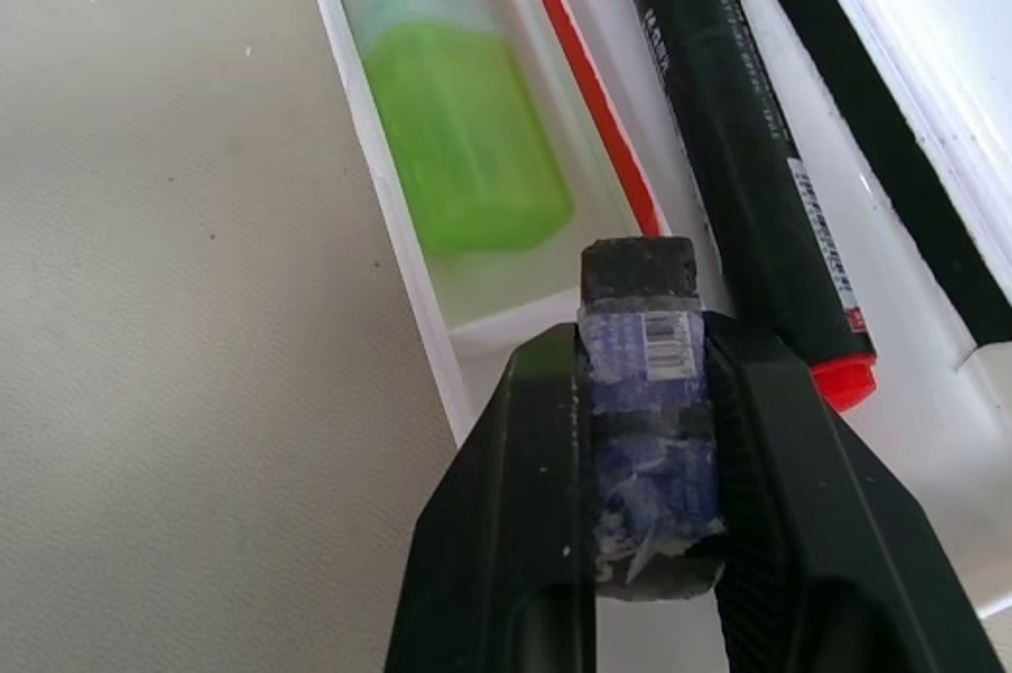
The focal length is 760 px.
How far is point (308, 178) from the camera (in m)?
0.124
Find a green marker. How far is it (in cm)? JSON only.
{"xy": [453, 122], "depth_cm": 11.3}
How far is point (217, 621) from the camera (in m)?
0.104
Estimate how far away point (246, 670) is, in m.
0.101
